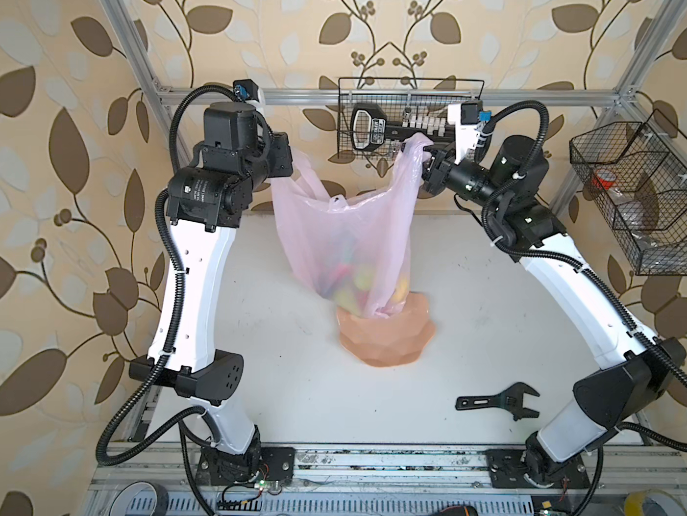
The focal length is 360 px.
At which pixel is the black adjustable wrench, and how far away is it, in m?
(512, 397), 0.834 m
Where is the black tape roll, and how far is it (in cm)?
(135, 508), 71.7 cm
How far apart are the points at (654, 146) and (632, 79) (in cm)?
20.4
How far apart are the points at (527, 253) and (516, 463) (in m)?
0.51
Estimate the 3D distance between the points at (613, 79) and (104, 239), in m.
1.26
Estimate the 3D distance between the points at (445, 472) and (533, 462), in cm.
18.5
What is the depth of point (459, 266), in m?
1.09
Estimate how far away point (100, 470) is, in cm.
75.8
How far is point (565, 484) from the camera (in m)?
0.73
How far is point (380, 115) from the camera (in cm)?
82.4
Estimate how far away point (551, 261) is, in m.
0.49
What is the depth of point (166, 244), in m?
0.42
